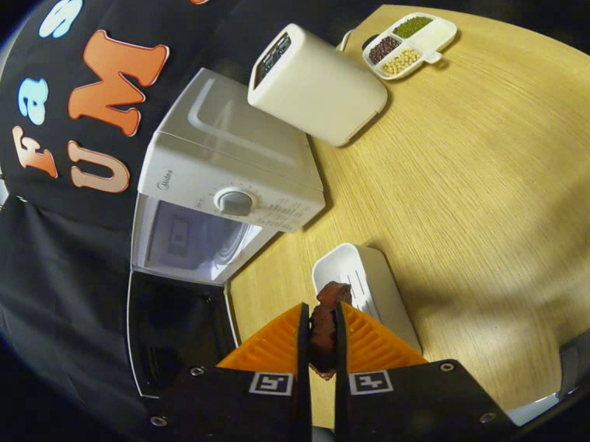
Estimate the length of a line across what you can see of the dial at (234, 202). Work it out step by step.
Actual size ≈ 4.8 cm
Edge pixels: (213, 199), (253, 205)
Size in the image = √((253 - 213)² + (205 - 199)²) = 40 px
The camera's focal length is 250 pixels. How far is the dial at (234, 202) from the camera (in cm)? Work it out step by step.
Depth = focal length · actual size / size in the image = 250 · 4.8 / 40 = 30.0 cm
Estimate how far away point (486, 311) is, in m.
0.160
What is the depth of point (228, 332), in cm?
46.8
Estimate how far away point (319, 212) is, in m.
0.369
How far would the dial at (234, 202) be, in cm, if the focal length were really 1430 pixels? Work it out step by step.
Depth = focal length · actual size / size in the image = 1430 · 4.8 / 40 = 171.6 cm
